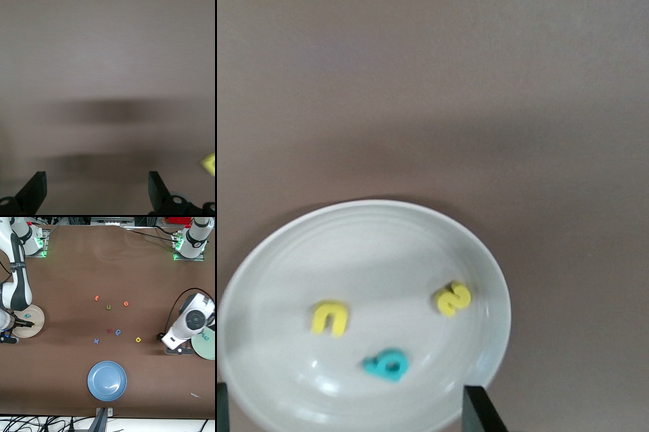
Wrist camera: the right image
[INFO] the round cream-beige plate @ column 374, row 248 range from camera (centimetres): 27
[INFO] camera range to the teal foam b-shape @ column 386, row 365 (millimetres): 306
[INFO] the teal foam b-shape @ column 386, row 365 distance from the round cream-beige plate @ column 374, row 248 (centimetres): 10
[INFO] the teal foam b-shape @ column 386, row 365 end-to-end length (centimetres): 3
